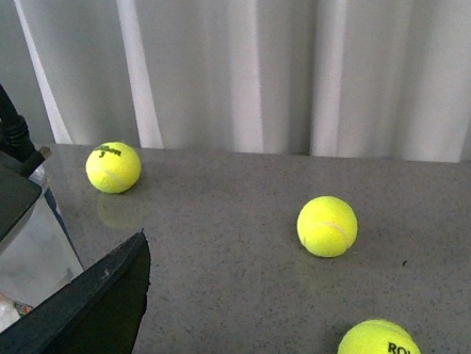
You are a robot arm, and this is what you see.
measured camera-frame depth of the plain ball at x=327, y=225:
17.9 inches.
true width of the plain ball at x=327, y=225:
2.6 inches.
